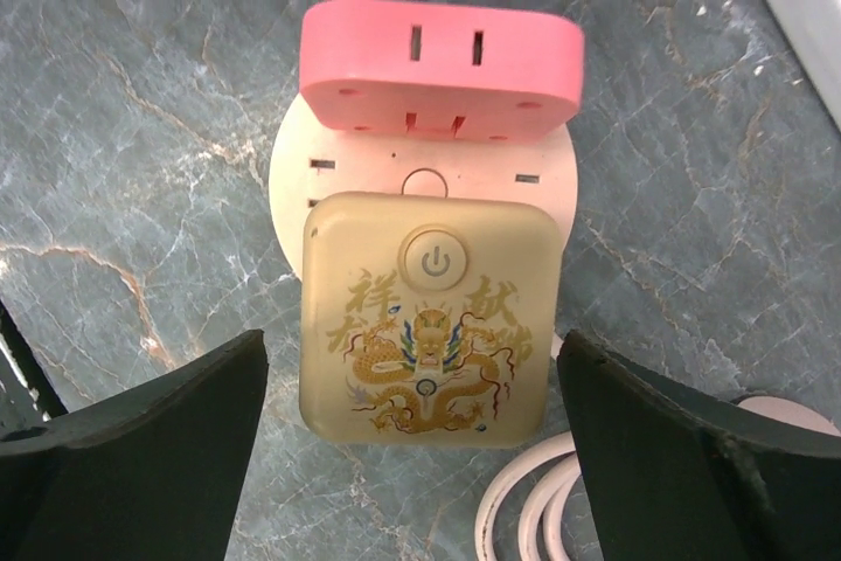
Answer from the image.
> If the camera-carrying gripper advances 1 cm, do the fingertips stop short of the point even with the pink adapter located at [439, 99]?
yes
> Please determine whether the plug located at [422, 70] is within 20 cm of the gripper's fingertips in straight-line distance.
yes
